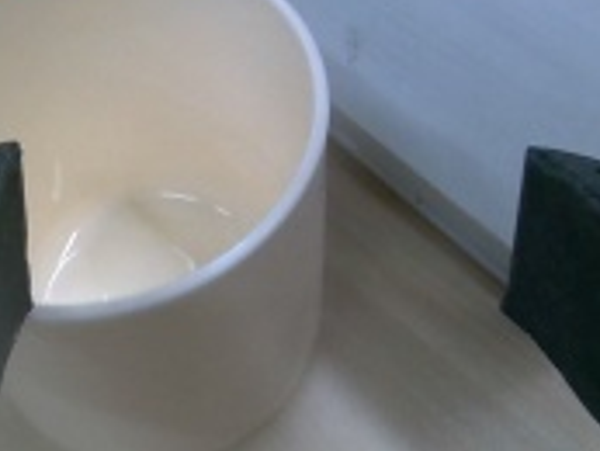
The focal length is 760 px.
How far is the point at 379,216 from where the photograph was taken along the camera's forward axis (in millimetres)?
217

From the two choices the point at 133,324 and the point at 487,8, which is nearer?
the point at 133,324

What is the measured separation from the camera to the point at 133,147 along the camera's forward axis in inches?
7.85

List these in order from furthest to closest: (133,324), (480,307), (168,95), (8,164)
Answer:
1. (480,307)
2. (168,95)
3. (133,324)
4. (8,164)

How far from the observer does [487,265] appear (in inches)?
8.14

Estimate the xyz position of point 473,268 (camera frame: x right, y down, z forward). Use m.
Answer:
(0.045, 0.011, 0.210)

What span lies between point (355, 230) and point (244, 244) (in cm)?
10.6

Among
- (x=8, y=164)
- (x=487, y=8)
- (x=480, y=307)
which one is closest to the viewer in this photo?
(x=8, y=164)

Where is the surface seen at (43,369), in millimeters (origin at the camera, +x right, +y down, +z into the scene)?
(-44, 25, 128)

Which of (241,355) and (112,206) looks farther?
(112,206)

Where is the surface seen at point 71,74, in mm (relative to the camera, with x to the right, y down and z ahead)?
(-55, -36, 172)

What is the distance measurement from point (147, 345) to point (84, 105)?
85mm

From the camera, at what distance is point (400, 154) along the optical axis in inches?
8.23

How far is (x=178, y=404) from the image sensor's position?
14.5 cm

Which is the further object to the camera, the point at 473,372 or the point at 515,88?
the point at 515,88

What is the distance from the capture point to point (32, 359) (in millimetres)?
125

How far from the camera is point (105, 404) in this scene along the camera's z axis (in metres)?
0.140

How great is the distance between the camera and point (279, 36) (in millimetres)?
144

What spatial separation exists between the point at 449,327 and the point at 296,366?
0.047 metres

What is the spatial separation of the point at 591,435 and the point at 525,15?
123 mm

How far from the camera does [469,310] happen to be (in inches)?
8.03

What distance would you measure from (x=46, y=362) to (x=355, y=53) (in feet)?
0.462

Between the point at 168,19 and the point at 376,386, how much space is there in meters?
0.102
